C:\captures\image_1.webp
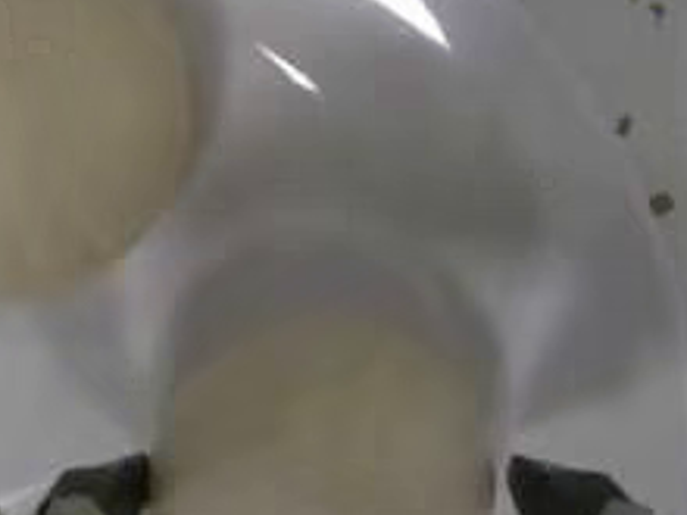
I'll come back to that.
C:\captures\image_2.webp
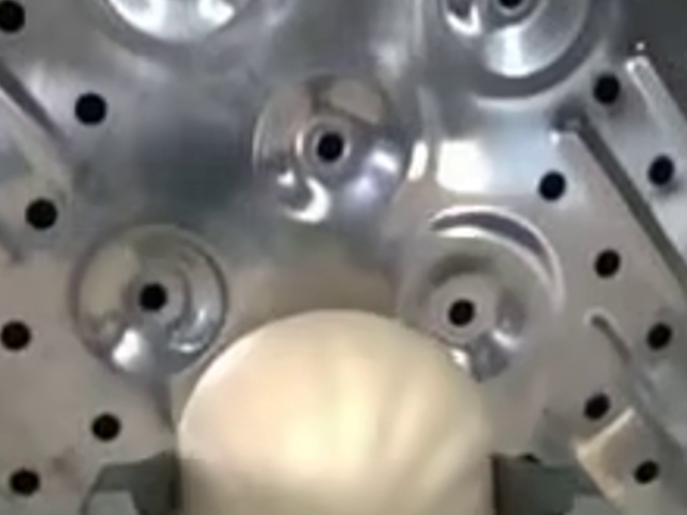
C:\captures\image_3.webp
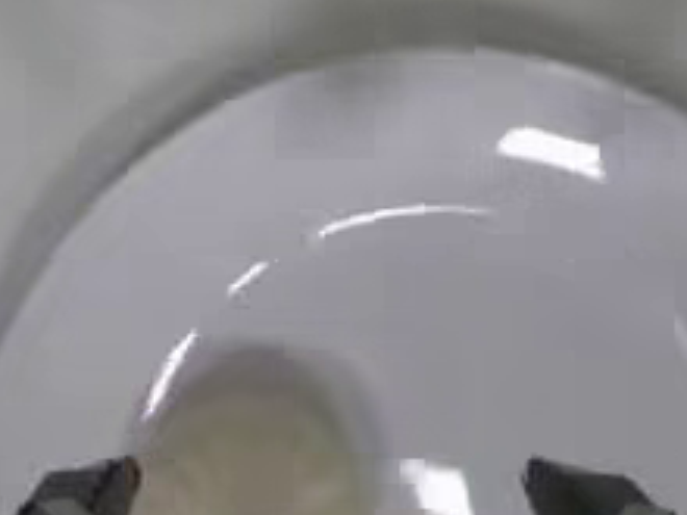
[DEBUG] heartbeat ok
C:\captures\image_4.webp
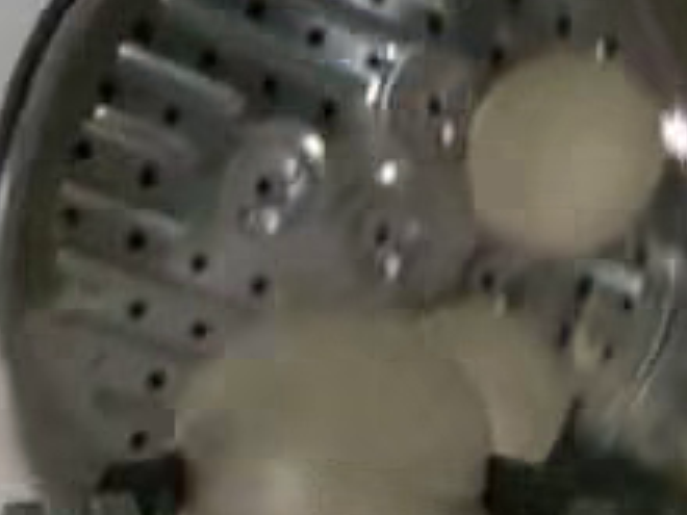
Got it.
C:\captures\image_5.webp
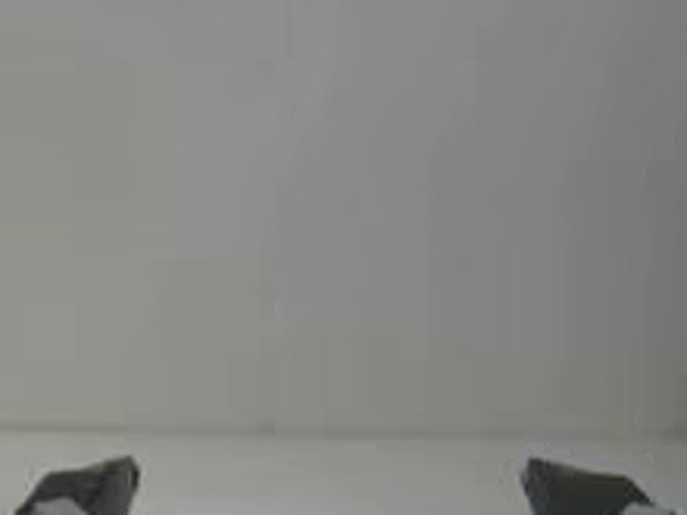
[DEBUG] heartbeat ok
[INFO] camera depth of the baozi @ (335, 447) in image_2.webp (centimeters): 22.7
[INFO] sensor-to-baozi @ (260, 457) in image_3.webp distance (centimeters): 34.6
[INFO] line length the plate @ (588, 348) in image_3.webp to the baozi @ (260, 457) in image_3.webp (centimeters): 12.0
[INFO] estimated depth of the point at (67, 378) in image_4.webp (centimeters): 35.9
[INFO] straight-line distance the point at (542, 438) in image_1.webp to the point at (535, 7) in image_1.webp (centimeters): 10.6
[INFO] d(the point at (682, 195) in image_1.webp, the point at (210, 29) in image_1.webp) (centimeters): 12.5
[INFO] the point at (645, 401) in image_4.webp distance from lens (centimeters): 41.6
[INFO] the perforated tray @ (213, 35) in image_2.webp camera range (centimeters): 21.6
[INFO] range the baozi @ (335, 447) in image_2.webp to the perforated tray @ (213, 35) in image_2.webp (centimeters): 9.4
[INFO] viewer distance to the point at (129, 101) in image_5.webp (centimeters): 61.4
